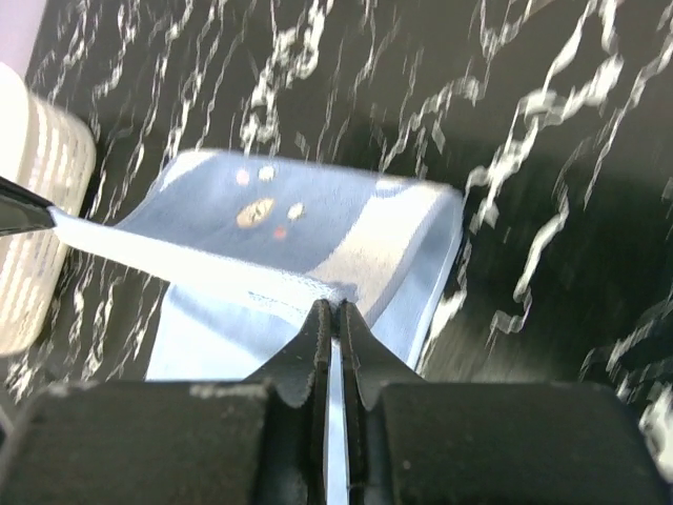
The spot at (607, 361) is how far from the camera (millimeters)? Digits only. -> 218
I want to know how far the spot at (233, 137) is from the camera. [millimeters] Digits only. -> 377
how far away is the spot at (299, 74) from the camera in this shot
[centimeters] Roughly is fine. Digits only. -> 34
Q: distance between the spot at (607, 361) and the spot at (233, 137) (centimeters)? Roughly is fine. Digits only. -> 33
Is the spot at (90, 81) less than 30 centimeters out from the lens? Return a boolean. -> false
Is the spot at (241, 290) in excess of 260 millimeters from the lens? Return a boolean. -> false
